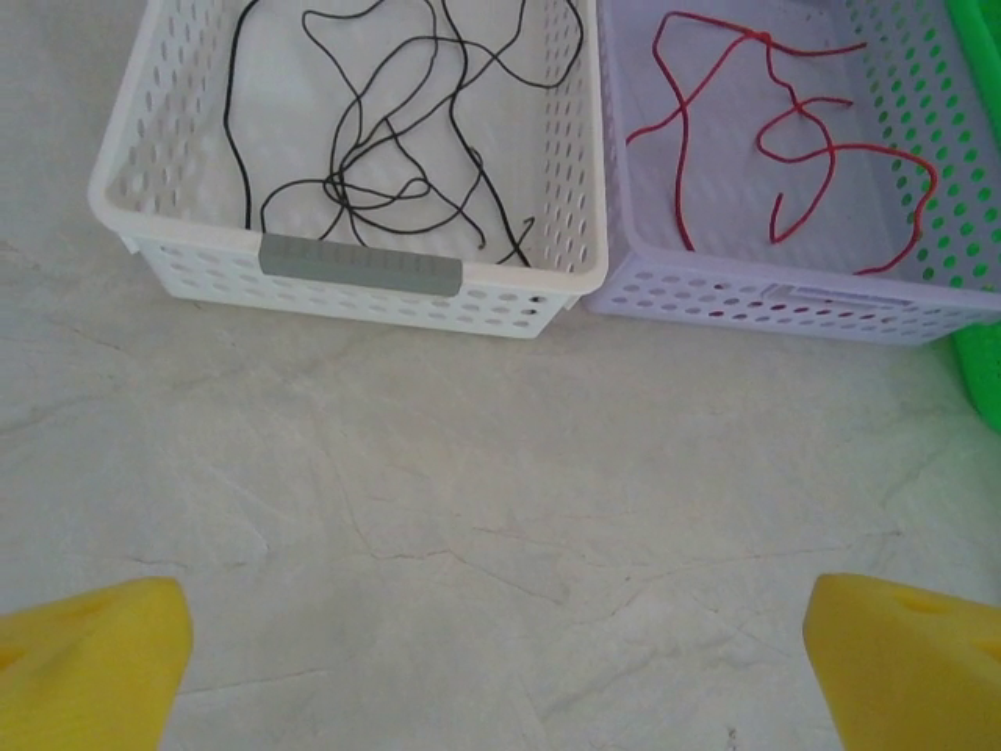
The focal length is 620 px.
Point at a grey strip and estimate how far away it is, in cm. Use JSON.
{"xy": [287, 257], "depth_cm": 23.7}
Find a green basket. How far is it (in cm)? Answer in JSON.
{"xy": [975, 344], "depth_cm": 38.5}
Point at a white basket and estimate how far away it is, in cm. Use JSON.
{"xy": [165, 183], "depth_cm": 28.7}
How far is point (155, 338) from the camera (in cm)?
29.8
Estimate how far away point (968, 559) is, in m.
0.356
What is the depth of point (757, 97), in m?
0.452
